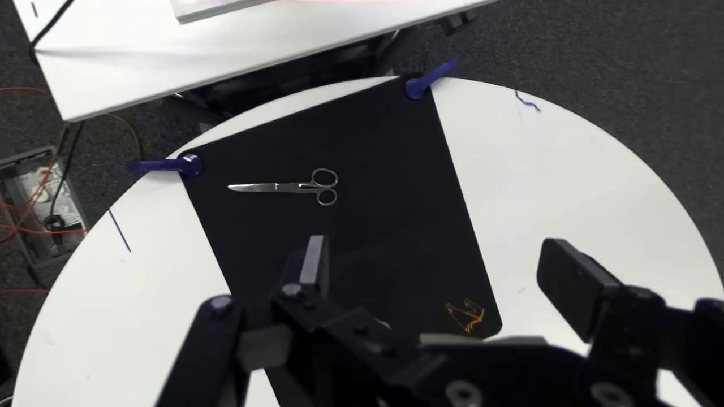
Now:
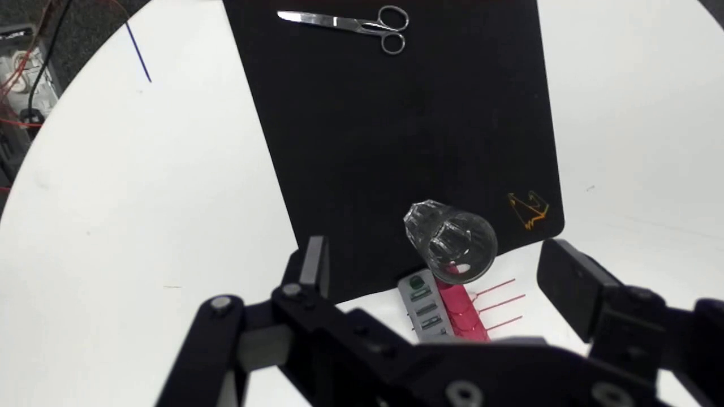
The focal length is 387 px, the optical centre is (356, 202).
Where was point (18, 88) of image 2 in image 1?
[43, 198]
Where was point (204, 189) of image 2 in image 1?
[181, 331]
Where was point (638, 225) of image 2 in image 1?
hidden
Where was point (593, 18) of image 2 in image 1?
[498, 153]
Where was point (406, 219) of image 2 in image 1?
hidden
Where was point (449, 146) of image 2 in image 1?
[386, 271]
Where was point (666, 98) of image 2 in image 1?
[579, 207]
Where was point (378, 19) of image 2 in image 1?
[311, 180]
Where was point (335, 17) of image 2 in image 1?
[276, 183]
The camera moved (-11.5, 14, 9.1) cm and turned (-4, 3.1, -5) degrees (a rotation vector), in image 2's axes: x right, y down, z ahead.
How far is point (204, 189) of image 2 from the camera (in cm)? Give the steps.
In image 1: (181, 331)
Lens distortion: small
With the camera's turn undone = (181, 331) rotated by (4, -3.1, 5) degrees = (149, 288)
Parallax in y = 288 - 189 = 99 px
Pixels from centre = 288 - 202 = 86 px
Depth = (focal length · move down - pixels from centre · move ahead) / parallax = (387 · 14 - 86 · 9.1) / 99 = (5418 - 782.6) / 99 = 4635.4 / 99 = 46.8 cm
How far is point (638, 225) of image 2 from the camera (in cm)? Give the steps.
In image 1: hidden, so can't triangulate
Depth by eye ≈ 58.2 cm
